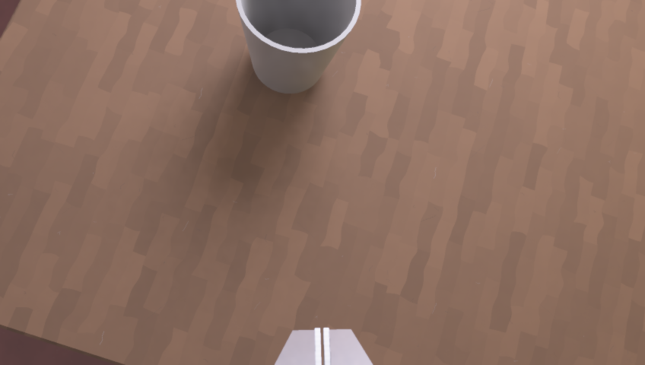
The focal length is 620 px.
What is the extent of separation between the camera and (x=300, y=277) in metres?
0.441

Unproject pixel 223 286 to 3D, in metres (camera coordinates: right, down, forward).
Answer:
(-0.069, 0.072, 0.433)

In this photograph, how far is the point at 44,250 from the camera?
16.70 inches

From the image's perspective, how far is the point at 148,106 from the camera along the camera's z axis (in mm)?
460

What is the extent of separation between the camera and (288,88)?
0.463 metres

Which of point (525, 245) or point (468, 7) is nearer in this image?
point (525, 245)

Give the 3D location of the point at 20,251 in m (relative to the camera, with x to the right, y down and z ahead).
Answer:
(-0.205, 0.047, 0.422)

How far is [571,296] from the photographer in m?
0.463

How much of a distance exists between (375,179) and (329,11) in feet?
0.415

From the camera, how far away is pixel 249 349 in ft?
1.392

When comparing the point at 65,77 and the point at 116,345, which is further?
the point at 65,77

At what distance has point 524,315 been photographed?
0.454 meters

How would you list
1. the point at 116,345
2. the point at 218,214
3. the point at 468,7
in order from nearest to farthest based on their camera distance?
the point at 116,345, the point at 218,214, the point at 468,7

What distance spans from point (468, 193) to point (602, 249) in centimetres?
11.1

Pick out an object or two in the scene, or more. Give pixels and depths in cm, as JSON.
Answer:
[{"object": "cup", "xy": [295, 32], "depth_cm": 48.6}]

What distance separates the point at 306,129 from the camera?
1.545ft

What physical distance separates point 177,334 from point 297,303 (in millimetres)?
83

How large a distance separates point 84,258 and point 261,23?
210 millimetres
